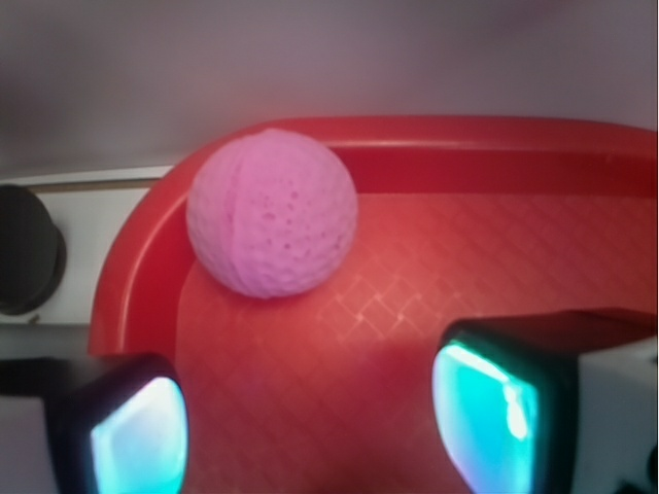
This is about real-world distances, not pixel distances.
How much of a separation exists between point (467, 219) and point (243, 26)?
0.081m

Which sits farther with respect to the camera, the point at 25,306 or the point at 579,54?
the point at 25,306

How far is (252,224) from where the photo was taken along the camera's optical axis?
6.6 centimetres

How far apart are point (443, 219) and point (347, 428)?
0.067 meters

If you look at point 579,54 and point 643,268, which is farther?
point 643,268

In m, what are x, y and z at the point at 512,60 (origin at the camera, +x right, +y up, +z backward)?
(0.050, 0.048, -0.081)

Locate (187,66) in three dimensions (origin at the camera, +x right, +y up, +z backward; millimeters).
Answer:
(-32, 47, -84)

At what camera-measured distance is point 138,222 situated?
9.0 cm

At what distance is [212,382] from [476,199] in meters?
0.096

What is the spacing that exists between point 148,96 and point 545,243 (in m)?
0.125

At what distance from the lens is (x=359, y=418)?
90 mm

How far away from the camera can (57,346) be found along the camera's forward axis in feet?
0.337

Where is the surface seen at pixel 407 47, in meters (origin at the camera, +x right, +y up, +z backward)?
(0.023, 0.049, -0.079)

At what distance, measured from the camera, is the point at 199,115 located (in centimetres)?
9.9

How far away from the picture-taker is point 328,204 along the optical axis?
0.070m

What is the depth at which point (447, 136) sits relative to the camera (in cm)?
9.5

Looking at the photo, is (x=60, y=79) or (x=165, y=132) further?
(x=165, y=132)

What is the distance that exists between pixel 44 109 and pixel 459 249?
13.1cm

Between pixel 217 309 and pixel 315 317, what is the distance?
2.8 centimetres

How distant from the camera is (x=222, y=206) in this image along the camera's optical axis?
0.220ft

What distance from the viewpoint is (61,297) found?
10.9cm
